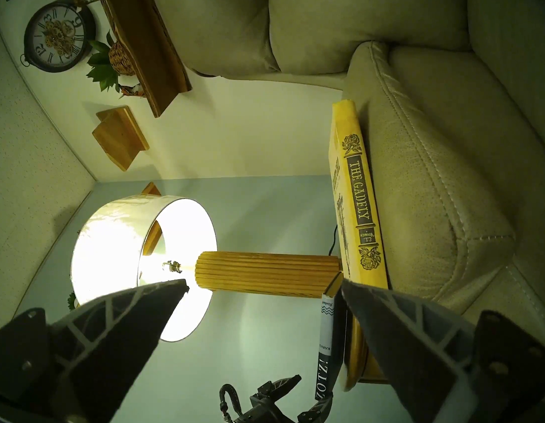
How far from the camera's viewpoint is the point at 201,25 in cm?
48.4

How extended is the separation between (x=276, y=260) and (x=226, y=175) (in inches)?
40.82

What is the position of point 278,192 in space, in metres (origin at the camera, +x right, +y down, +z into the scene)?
(0.040, -0.115, 1.443)

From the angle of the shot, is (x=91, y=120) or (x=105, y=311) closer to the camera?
(x=105, y=311)

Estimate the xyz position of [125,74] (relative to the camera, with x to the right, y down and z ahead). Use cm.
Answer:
(-63.7, -60.4, 94.8)

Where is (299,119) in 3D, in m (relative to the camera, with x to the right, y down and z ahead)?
(0.135, -0.464, 1.210)

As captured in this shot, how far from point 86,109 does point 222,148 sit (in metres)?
0.881

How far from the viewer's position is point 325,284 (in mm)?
629

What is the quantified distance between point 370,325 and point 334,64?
541 millimetres

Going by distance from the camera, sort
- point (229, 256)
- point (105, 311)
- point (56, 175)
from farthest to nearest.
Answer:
point (56, 175)
point (229, 256)
point (105, 311)

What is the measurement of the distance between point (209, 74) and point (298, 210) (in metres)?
0.841

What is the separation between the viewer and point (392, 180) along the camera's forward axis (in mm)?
191

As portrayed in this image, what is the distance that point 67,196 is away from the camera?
158.1cm

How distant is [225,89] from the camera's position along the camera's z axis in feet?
3.730

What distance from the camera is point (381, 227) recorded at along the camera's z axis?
8.34 inches

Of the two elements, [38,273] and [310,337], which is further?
[38,273]

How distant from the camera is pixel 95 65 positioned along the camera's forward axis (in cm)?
92.2

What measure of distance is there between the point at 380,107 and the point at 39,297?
1934 millimetres

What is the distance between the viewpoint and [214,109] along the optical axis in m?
1.229

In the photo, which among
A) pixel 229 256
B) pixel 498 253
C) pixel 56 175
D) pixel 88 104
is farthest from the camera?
pixel 56 175

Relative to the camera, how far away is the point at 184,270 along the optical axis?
0.769 meters

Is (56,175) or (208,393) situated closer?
(208,393)

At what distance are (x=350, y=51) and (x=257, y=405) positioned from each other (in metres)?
0.661
